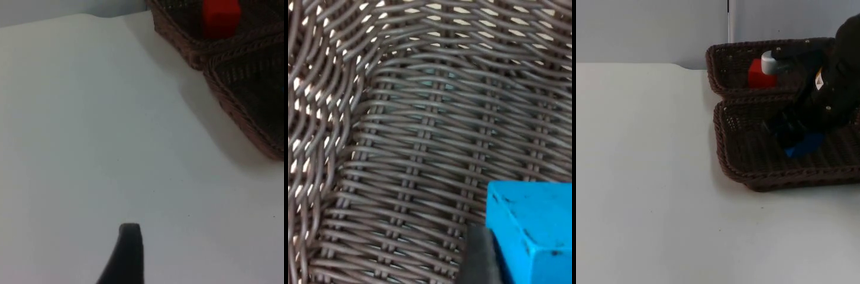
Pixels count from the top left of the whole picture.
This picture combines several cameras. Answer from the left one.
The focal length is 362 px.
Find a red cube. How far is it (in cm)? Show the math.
Position in the image: (221, 18)
Edges: (203, 19), (240, 19)
Apparent span = 240 - 203 = 37 px
True span: about 5.6 cm
Distance from the camera = focal length * true span / apparent span = 362 * 5.6 / 37 = 54.8 cm
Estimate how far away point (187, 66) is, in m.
0.606
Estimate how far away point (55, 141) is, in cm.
52.0
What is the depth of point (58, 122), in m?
0.539
